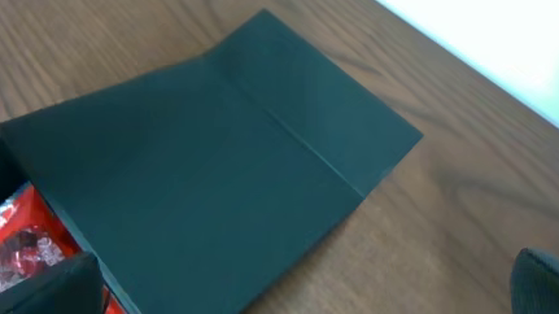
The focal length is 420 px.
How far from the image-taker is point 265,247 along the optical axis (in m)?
0.289

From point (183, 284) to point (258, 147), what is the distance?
12.7 centimetres

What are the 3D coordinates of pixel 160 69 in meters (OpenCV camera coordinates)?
(-0.104, -0.077, 0.370)

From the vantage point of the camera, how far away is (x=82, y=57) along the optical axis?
1.344 ft

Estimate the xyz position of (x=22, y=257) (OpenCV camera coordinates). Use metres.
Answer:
(-0.167, 0.065, 0.284)

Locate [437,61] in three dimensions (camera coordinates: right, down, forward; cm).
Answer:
(14.8, -8.9, 38.2)

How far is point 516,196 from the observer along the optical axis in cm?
33.1

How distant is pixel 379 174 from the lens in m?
0.345

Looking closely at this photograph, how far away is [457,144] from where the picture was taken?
13.81 inches

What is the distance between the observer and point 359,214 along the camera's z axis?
335mm

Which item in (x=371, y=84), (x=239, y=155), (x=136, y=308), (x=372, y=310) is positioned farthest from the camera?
(x=371, y=84)

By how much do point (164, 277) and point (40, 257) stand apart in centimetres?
9.1

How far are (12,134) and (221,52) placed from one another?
0.186 meters

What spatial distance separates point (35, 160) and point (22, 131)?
27mm

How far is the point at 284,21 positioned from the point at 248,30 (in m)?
0.037

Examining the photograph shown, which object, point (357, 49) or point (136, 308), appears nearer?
point (136, 308)

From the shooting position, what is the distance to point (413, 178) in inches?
13.50

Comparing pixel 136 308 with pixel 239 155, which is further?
pixel 239 155

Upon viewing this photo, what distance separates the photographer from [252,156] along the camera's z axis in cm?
33.7

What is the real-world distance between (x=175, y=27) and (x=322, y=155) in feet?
0.651

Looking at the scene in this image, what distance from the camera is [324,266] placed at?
32.3 cm

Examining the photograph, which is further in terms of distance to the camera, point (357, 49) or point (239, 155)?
point (357, 49)

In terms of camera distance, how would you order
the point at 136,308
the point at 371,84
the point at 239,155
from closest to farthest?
the point at 136,308
the point at 239,155
the point at 371,84
